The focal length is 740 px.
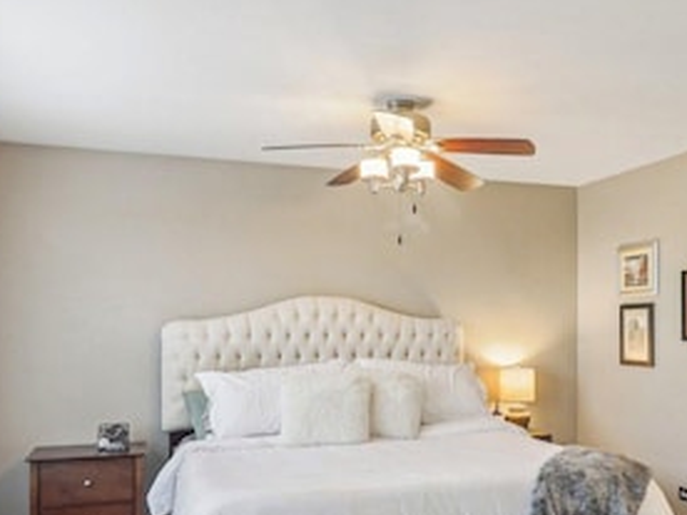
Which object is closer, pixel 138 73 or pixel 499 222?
pixel 138 73

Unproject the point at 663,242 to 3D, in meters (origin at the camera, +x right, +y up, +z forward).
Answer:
(2.22, 0.10, 4.88)

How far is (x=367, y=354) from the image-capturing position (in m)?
5.19

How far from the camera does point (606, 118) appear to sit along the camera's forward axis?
13.4 ft

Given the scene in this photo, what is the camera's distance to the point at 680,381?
462 cm

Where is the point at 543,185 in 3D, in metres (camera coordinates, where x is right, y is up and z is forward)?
(1.63, 0.57, 5.86)

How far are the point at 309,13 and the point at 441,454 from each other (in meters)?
2.13

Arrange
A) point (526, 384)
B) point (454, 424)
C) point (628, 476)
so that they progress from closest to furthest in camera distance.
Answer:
point (628, 476) → point (454, 424) → point (526, 384)

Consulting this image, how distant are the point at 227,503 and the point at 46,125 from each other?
2736 mm

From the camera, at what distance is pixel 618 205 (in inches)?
212

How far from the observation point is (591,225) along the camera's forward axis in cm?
571

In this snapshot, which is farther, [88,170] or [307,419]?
[88,170]

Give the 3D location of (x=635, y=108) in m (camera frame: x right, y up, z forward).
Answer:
(1.58, 0.79, 3.88)

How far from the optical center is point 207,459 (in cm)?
380

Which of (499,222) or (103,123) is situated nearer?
(103,123)

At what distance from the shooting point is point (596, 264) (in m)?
5.61

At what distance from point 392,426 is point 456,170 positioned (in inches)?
60.3

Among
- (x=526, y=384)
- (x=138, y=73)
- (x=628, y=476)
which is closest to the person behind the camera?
(x=628, y=476)

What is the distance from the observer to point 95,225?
5072mm

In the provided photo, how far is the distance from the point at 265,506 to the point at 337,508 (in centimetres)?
28

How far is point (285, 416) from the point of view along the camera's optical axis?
4176 mm

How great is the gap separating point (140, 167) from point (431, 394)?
7.99 ft

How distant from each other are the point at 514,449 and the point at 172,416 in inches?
90.7
